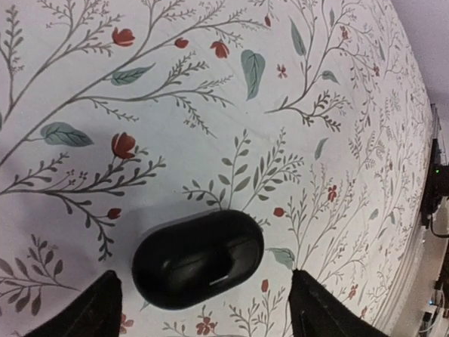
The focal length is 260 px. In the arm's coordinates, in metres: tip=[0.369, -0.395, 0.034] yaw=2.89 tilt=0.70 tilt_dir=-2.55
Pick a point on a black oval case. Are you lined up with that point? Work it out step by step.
Black oval case: at (191, 260)
Where the gripper would land if it went straight down: (196, 278)
Offset right in the image: about -0.002 m
Offset up in the image: about 0.009 m
Image right, in the arm's axes = (cos(yaw), sin(yaw)) = (cos(2.89), sin(2.89)) = (-0.969, 0.249)
Image up, in the arm's axes = (-sin(yaw), cos(yaw)) = (-0.249, -0.969)
Move = offset right * image right + offset up * image up = -0.002 * (-0.969, 0.249) + 0.009 * (-0.249, -0.969) = (0.000, -0.009) m
New position = tip + move = (0.369, -0.395) + (0.000, -0.009) = (0.369, -0.404) m
Distance to move = sqrt(0.000^2 + (-0.009)^2) = 0.009 m
Lined up (within 0.02 m)? 0.009 < 0.02, so yes
